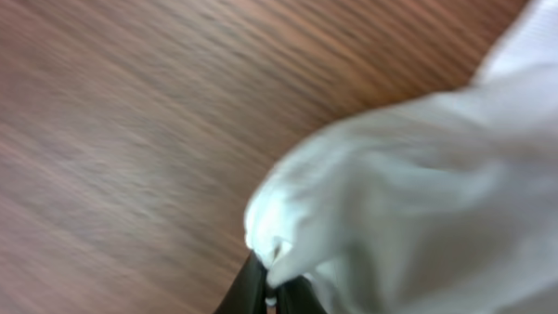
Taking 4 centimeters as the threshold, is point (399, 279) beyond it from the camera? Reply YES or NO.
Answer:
YES.
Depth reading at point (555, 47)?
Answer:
8.2 centimeters.
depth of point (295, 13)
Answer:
8.9 centimeters.
